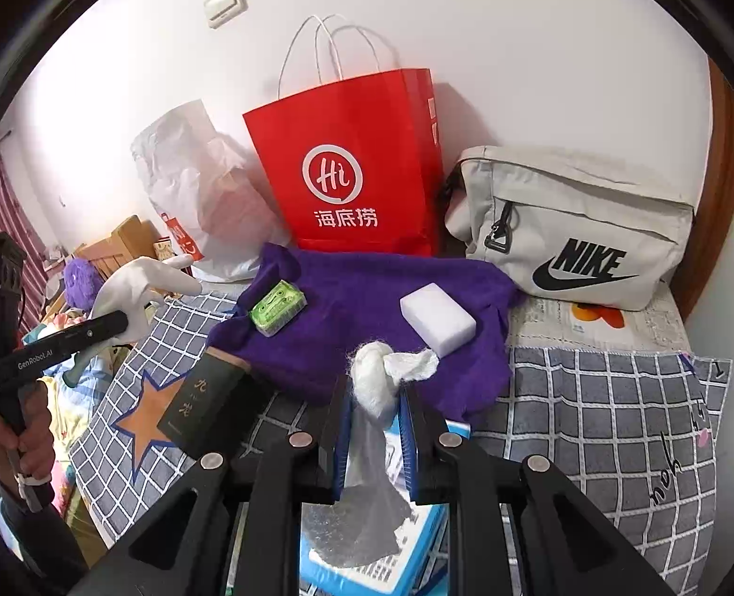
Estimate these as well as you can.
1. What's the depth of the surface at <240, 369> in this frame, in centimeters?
Around 27.3cm.
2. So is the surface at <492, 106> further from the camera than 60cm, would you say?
no
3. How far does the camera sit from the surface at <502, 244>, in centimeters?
30.9cm, roughly.
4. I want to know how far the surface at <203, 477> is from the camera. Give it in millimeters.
54mm.
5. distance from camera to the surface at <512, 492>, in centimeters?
Roughly 5.6cm from the viewpoint.
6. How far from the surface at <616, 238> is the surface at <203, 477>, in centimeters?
About 38.6cm, straight-line.
